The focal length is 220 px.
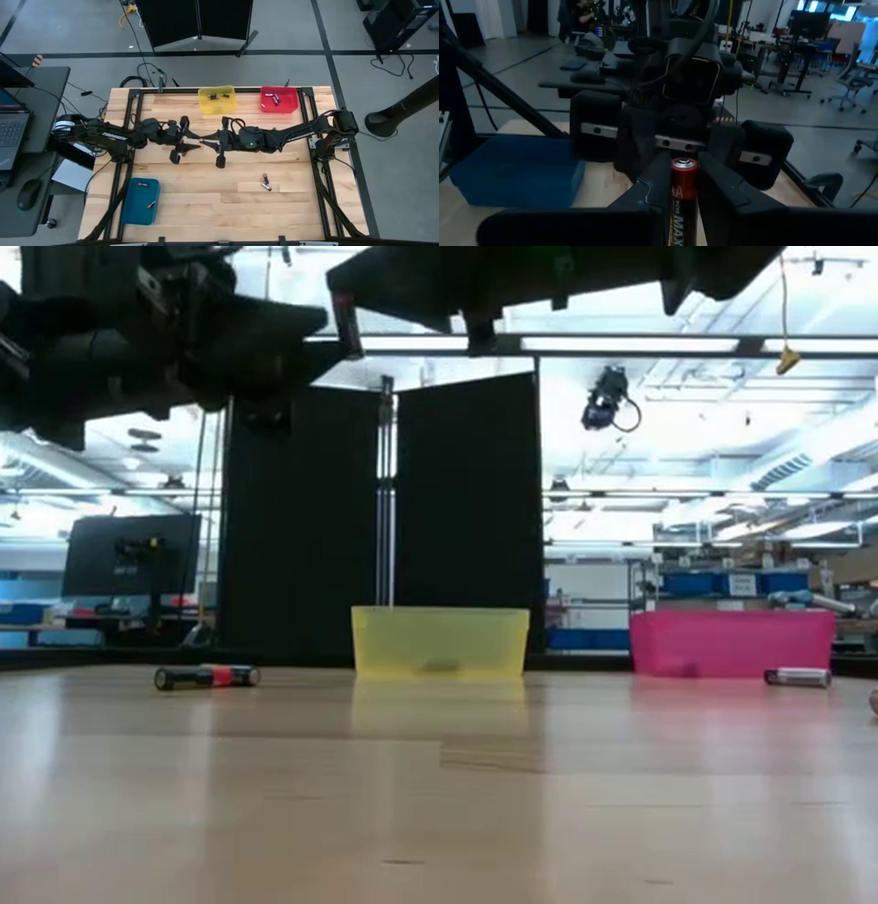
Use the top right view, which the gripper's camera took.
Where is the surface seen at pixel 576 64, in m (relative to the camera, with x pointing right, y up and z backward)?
(-0.372, 0.268, -0.972)

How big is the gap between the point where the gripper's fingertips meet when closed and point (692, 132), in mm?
75

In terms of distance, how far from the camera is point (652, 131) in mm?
174

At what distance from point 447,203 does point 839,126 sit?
404.3 centimetres

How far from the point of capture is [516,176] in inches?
13.38

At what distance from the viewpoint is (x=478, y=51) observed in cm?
419.6

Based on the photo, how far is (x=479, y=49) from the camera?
4.29 metres

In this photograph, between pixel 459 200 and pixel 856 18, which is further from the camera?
pixel 856 18

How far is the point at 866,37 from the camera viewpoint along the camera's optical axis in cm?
417.1

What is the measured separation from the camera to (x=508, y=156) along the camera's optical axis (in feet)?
1.35

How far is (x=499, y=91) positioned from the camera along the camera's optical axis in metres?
0.41

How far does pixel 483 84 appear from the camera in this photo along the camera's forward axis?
1.315ft

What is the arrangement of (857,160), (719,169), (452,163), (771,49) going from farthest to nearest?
(771,49) → (857,160) → (452,163) → (719,169)

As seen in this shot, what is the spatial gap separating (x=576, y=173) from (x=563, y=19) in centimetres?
480.0

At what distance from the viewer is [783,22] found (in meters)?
4.96

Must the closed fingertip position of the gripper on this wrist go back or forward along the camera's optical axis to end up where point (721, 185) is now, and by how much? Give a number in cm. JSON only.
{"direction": "back", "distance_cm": 4.0}

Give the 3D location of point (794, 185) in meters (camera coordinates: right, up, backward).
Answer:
(0.307, -0.139, -0.507)

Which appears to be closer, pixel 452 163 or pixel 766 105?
pixel 452 163

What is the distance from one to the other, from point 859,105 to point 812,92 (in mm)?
797

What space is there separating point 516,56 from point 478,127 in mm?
4515

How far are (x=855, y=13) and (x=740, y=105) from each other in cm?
356.8

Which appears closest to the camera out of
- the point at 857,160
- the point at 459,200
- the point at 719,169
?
the point at 719,169

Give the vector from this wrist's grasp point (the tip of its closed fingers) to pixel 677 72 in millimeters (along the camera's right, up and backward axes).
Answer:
(4, 61, -71)

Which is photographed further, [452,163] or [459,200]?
[452,163]

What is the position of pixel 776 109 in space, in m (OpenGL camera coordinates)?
(1.841, 0.252, -3.526)

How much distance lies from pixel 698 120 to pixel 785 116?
3.58m

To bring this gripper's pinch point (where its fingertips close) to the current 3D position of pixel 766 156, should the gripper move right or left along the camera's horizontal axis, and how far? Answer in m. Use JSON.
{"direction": "right", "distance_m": 0.077}
